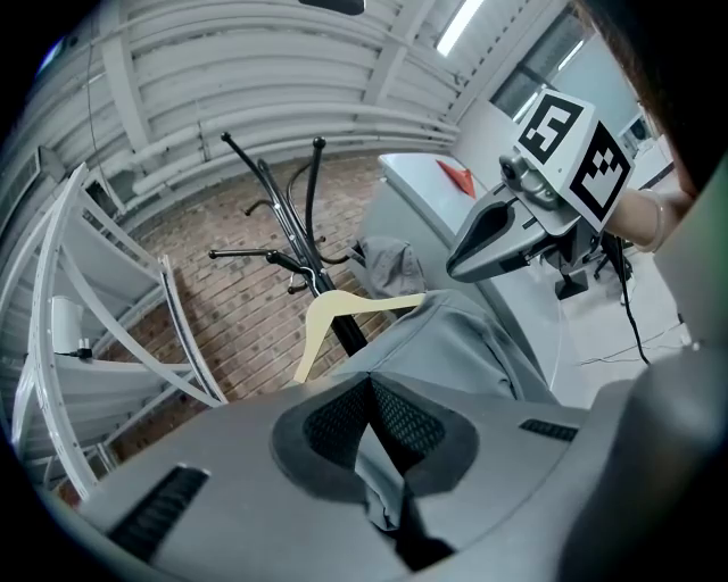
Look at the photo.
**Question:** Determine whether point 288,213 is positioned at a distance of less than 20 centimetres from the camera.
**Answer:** No.

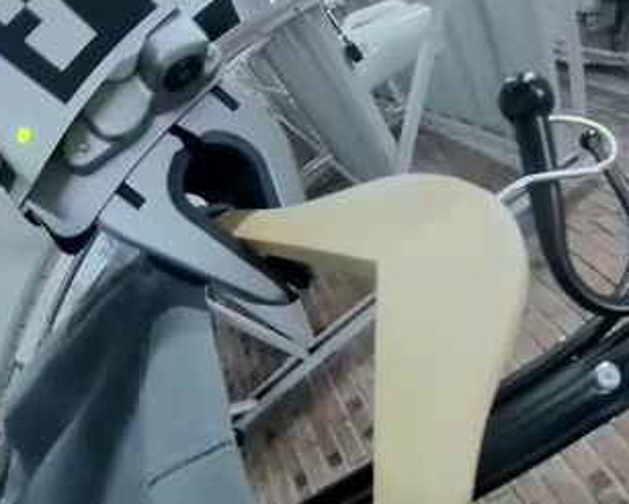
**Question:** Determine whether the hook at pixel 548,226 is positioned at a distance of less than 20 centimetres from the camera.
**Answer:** Yes.

